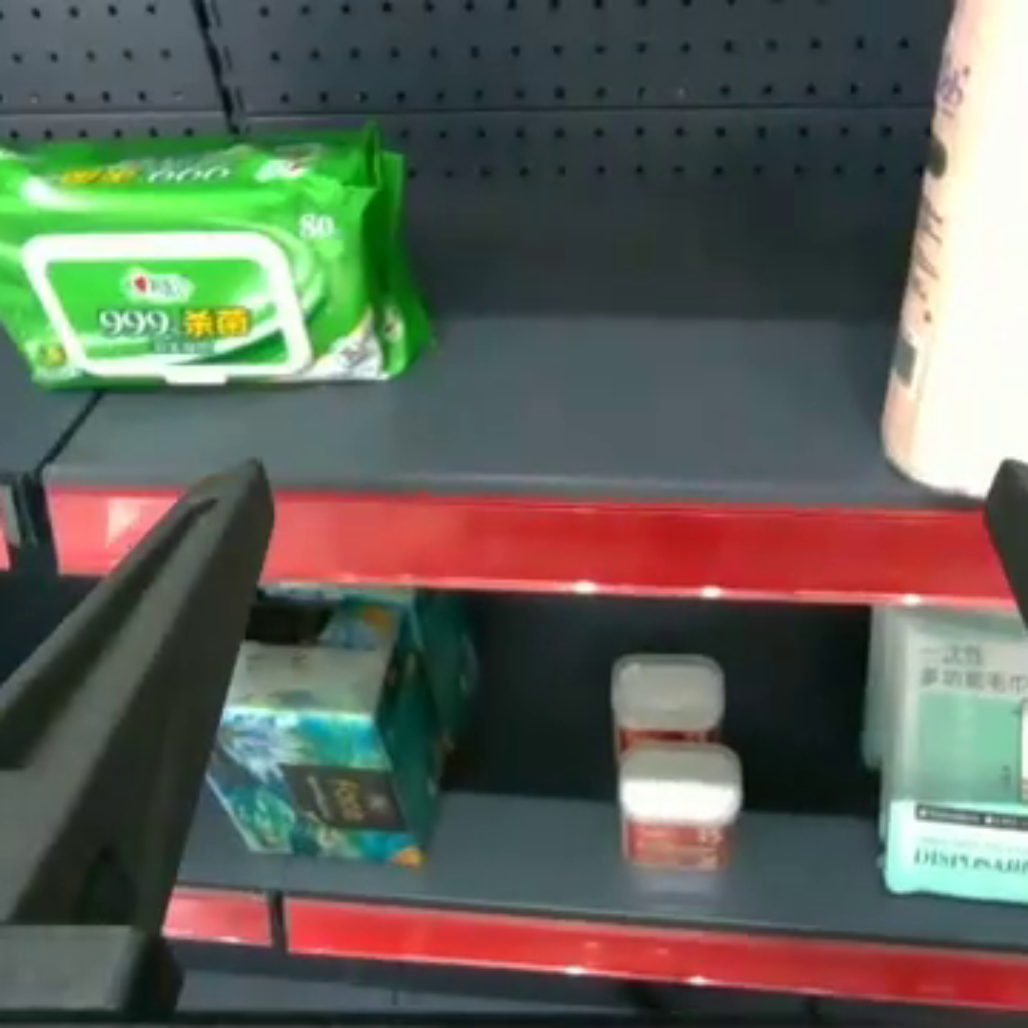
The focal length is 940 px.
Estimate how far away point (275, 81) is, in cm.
57.4
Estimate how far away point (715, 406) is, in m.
0.421
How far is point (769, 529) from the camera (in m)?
0.377
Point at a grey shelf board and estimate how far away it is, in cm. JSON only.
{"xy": [658, 366], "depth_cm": 44.7}
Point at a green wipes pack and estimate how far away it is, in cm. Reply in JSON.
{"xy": [181, 261], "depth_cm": 39.5}
